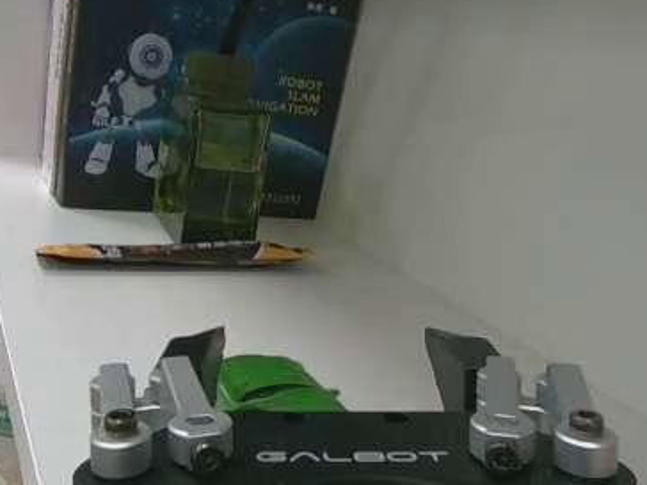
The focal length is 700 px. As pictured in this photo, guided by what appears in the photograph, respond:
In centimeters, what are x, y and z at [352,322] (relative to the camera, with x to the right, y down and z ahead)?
(1.4, 3.9, 35.1)

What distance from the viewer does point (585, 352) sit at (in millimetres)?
328

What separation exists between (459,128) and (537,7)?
0.262 feet

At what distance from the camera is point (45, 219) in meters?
0.432

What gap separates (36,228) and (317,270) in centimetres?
17.1

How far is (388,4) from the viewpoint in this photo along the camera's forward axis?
0.455 metres

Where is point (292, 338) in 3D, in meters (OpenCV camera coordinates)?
(-0.015, 0.044, 0.322)

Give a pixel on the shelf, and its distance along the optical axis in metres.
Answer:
(125, 315), 0.315 metres

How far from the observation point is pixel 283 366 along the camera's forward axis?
0.829ft

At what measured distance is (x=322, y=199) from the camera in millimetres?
527

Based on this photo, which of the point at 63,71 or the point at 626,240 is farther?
the point at 63,71

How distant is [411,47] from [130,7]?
181 millimetres

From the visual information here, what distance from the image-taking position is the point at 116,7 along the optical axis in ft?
1.407

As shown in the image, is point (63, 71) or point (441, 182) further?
point (63, 71)

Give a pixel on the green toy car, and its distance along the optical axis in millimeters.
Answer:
(279, 382), 237 millimeters

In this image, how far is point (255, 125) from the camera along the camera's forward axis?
0.399m

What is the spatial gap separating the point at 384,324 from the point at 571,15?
6.90 inches

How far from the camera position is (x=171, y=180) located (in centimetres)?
43.2

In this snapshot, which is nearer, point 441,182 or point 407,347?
point 407,347
